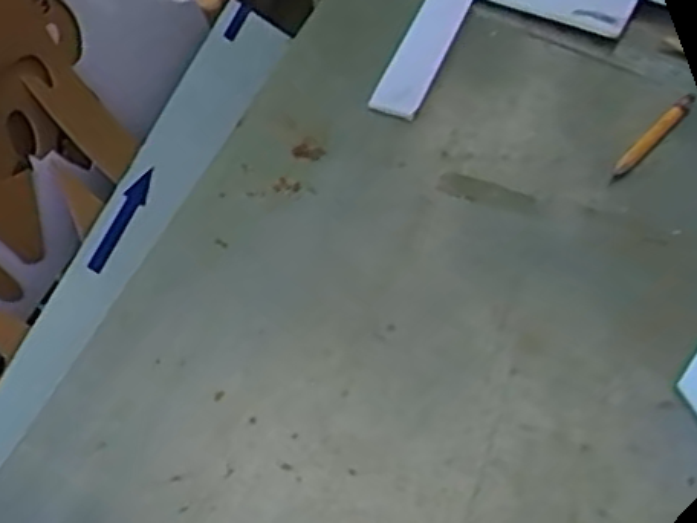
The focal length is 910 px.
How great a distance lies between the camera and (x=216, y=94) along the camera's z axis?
4.961 ft

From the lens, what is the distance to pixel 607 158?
0.515m

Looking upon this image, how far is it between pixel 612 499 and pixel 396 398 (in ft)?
0.325

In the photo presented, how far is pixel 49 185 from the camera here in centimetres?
133.1

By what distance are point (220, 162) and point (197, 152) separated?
3.422ft

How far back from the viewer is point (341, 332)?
1.406ft

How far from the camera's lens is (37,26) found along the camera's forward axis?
1.306 m

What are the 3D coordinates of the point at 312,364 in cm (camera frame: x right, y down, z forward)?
(-1.6, 4.7, 41.4)

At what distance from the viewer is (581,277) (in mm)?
462

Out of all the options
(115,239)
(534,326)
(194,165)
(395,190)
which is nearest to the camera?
(534,326)

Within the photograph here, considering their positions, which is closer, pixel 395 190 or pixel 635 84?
pixel 395 190

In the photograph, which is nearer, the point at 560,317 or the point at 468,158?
the point at 560,317

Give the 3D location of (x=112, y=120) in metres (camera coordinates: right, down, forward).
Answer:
(-0.372, -0.223, 1.414)

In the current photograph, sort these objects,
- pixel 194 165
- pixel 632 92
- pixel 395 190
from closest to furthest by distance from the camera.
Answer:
pixel 395 190, pixel 632 92, pixel 194 165

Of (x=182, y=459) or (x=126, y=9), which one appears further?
(x=126, y=9)

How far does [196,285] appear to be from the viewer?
1.473 feet

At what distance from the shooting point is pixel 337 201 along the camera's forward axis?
483mm

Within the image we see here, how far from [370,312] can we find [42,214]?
3.299ft

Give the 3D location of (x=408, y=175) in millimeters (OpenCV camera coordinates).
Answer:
(33, -48, 502)

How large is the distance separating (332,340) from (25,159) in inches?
39.85

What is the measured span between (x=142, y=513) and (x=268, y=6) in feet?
5.531

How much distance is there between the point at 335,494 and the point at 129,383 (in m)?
0.105

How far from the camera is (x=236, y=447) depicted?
38.4 cm
